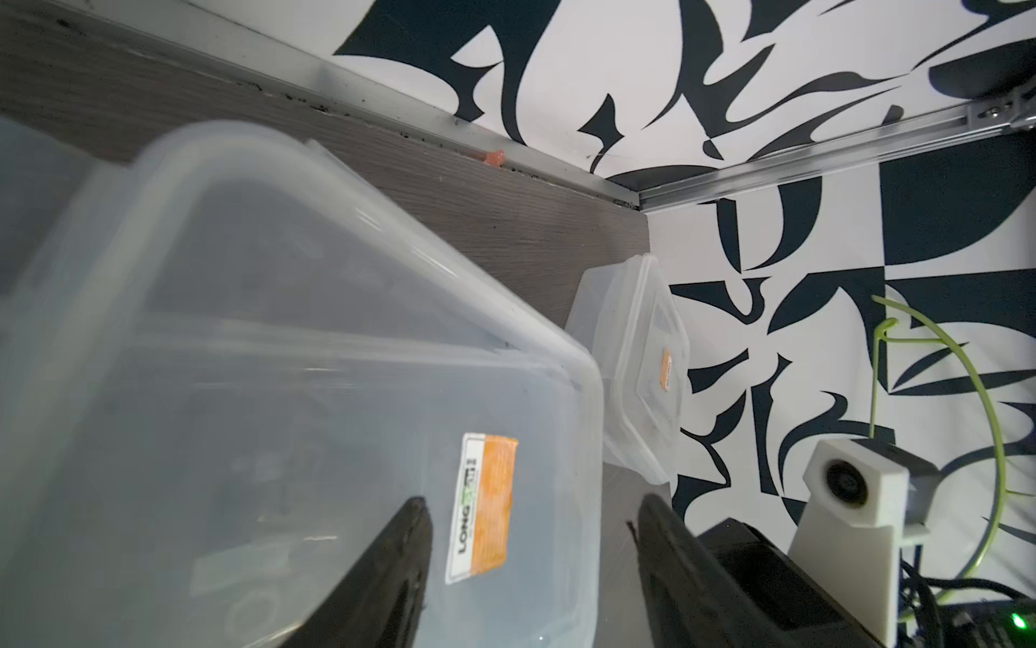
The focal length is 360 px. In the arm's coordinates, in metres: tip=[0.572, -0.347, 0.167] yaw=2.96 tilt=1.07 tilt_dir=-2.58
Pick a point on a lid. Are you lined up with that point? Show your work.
Lid: at (645, 336)
Going straight down, the gripper lands at: (299, 453)
Offset right in the picture ≈ 0.261 m
Offset up in the picture ≈ 0.070 m
Picture right, in the arm's axes = (cos(yaw), sin(yaw)) = (cos(2.96), sin(2.96)) = (-0.984, 0.181)
Picture up, in the arm's axes = (-sin(yaw), cos(yaw)) = (-0.181, -0.984)
Move = offset right × picture right + offset up × picture up = 0.261 × (-0.984, 0.181) + 0.070 × (-0.181, -0.984) = (-0.269, -0.022) m
New position = tip + move = (0.572, -0.347) + (-0.269, -0.022) = (0.303, -0.369) m
Length of the move = √((-0.269)² + (-0.022)²) = 0.270 m
Lined up (within 0.02 m)? 0.270 ≥ 0.02, so no
